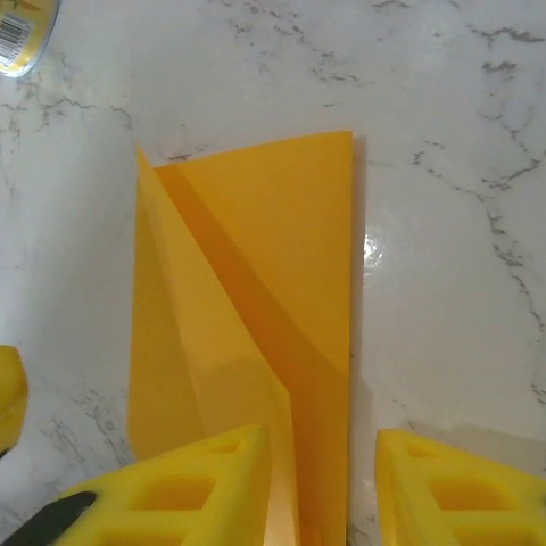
Input: does the gripper need to shift right to line up with the small yellow tin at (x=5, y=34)
Return a boolean.
Output: false
Input: Ignoring left-right and up-down, how far ahead of the fingers along the gripper's pointing direction is the small yellow tin?
Output: ~15.4 centimeters
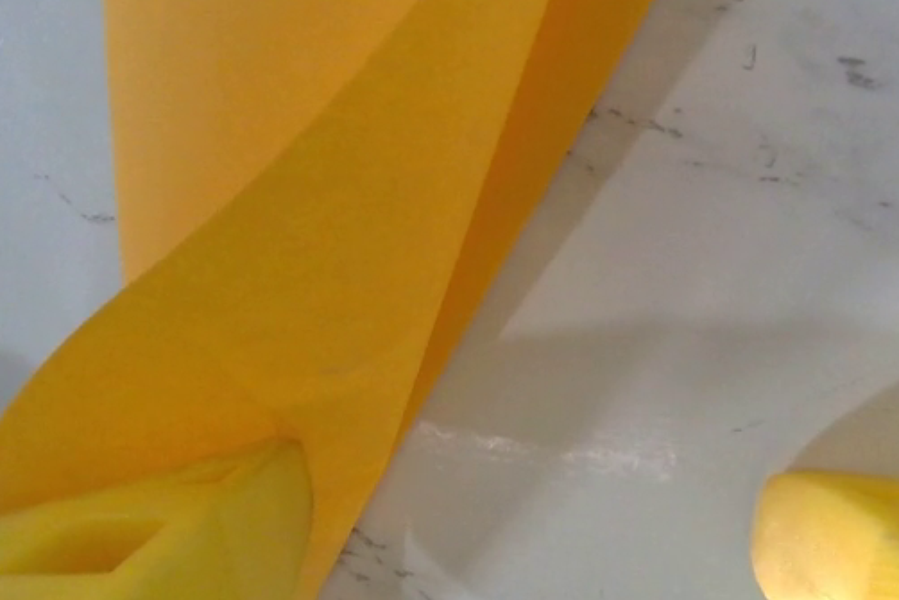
Input: does the gripper need to shift right to line up with the paper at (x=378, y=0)
Return a boolean.
Output: false
Input: Ignoring left-right and up-down, how far ahead of the fingers along the gripper's pointing direction is the paper?
Output: ~1.9 centimeters
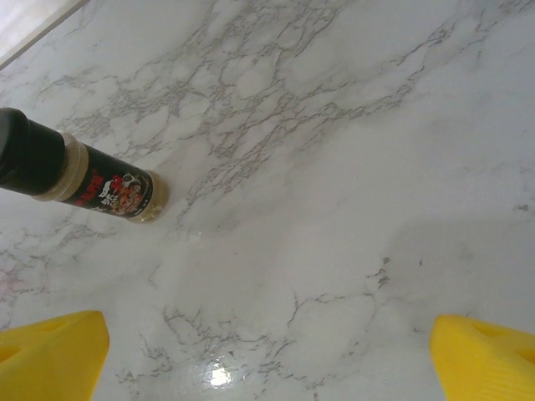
Input: does the gripper need to shift right to line up with the small spice bottle
Return a boolean.
Output: false
Input: Ignoring left-right and up-down, how far ahead of the fingers along the gripper's pointing direction is the small spice bottle?
Output: ~8.4 centimeters
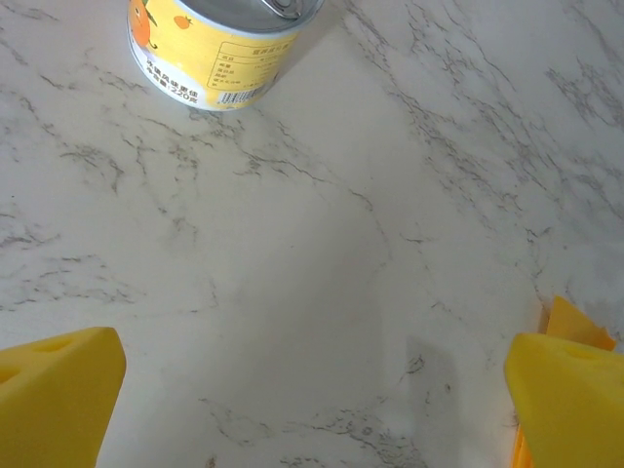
Input: does the gripper need to shift right to line up with the small yellow tin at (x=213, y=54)
Return a boolean.
Output: false
Input: Ignoring left-right and up-down, how far ahead of the fingers along the gripper's pointing direction is the small yellow tin?
Output: ~9.0 centimeters
